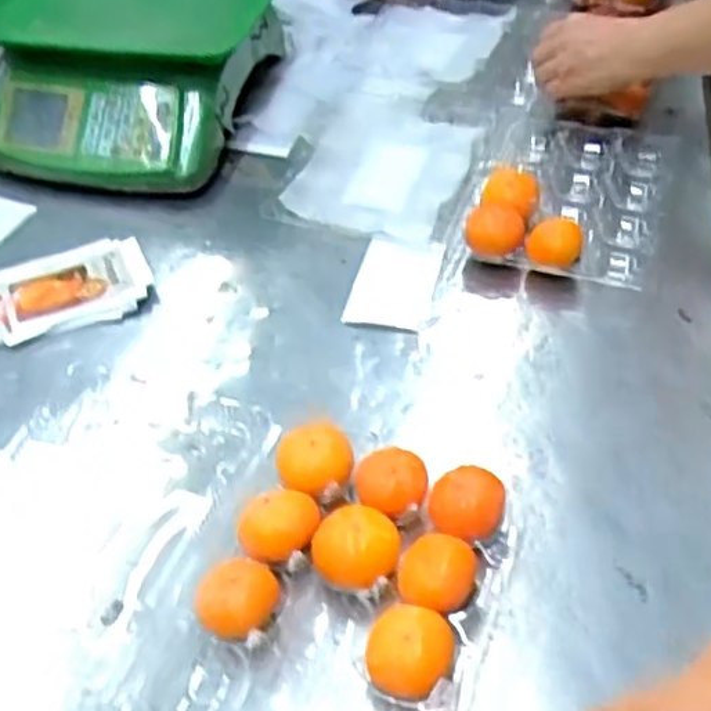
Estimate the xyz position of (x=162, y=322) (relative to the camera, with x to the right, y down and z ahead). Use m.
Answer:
(-0.161, -0.027, 0.712)

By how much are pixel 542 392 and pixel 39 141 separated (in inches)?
21.99

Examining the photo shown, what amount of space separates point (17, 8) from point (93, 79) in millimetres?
133

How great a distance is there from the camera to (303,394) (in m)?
0.630

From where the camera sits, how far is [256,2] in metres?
0.919

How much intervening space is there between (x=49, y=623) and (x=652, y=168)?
0.633 m

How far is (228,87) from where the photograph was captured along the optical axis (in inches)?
33.27

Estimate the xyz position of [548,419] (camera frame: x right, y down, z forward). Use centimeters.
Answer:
(14.1, 4.7, 59.4)

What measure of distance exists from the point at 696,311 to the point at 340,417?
12.16 inches

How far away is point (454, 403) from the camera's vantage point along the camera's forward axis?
615 millimetres

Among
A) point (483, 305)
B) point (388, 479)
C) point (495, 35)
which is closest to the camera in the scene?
point (388, 479)

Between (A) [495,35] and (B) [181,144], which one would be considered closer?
(B) [181,144]

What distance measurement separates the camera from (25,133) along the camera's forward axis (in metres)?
0.848

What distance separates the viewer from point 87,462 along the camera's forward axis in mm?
595

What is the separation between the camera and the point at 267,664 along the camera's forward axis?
0.471m

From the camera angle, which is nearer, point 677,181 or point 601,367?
point 601,367

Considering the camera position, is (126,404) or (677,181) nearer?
(126,404)

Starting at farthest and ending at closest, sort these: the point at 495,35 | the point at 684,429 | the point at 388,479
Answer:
1. the point at 495,35
2. the point at 684,429
3. the point at 388,479

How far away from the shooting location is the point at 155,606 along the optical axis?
1.647ft

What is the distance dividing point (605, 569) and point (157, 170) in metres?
0.551

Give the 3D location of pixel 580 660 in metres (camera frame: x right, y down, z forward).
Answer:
(0.132, 0.179, 0.472)

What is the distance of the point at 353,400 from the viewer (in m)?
0.630

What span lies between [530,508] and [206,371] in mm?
275
